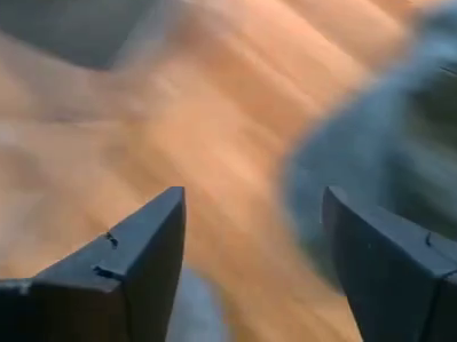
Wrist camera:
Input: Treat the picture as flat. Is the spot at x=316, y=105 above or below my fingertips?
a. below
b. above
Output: b. above
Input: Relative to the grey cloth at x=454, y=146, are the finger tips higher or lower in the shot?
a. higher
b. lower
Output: b. lower
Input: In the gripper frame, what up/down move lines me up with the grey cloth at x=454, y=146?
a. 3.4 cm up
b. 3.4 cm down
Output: b. 3.4 cm down
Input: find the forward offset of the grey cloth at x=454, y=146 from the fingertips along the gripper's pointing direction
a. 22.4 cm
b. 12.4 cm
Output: b. 12.4 cm
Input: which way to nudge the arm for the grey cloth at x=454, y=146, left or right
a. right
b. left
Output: a. right
